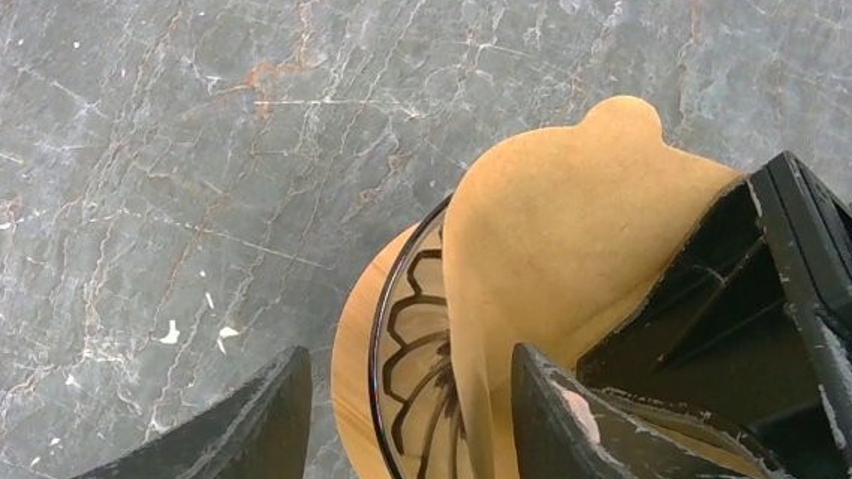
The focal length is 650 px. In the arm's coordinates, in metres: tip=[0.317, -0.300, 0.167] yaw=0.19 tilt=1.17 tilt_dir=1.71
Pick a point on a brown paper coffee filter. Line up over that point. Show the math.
Brown paper coffee filter: at (581, 199)
Spot straight below the gripper: (407, 364)
Error right in the picture: about 0.042 m
Error up in the picture: about 0.039 m
Picture right, in the arm's axes = (cos(yaw), sin(yaw)) = (cos(0.19), sin(0.19)) = (0.982, 0.189)
Picture up, in the arm's axes = (-sin(yaw), cos(yaw)) = (-0.189, 0.982)
Move = error right * picture right + error up * picture up = 0.042 * (0.982, 0.189) + 0.039 * (-0.189, 0.982) = (0.034, 0.046) m
New position = tip + move = (0.317, -0.300) + (0.034, 0.046) = (0.351, -0.254) m
Length of the move = sqrt(0.034^2 + 0.046^2) = 0.057 m
Lined up before moving (within 0.02 m)? 0.057 >= 0.02, so no
